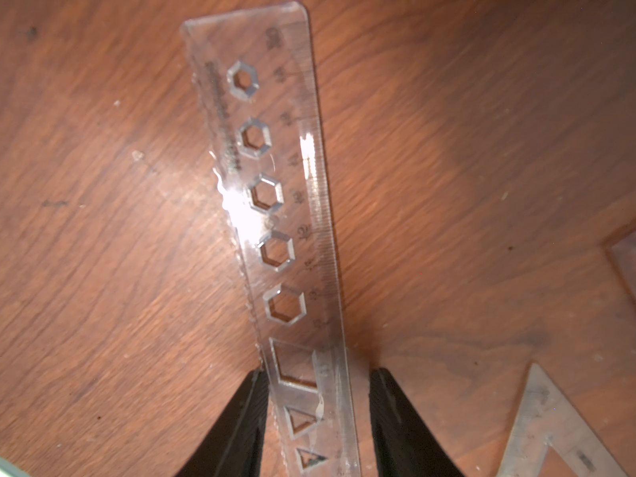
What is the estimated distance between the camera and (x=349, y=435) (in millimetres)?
109

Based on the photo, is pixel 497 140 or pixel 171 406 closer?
pixel 497 140

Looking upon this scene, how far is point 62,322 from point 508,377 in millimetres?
164

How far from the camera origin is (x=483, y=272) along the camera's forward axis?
0.086 meters

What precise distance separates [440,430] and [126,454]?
0.132m

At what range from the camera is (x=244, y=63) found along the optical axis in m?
0.070

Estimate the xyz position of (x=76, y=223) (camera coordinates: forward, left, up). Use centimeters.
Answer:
(8.5, 7.5, 0.5)

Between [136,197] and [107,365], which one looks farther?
[107,365]

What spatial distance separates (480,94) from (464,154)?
0.048 feet

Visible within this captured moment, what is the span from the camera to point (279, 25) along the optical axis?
0.221 feet

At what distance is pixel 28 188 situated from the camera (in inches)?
3.24

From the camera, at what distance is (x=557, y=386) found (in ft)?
0.328

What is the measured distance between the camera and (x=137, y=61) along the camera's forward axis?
7.1cm

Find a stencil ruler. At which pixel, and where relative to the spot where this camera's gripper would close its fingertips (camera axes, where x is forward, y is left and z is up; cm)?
(310, 185), offset (-1.6, 0.5, 6.4)

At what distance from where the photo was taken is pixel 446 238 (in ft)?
0.273

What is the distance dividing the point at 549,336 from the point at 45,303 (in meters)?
0.177

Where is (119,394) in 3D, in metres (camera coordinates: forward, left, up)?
(0.107, 0.077, -0.057)
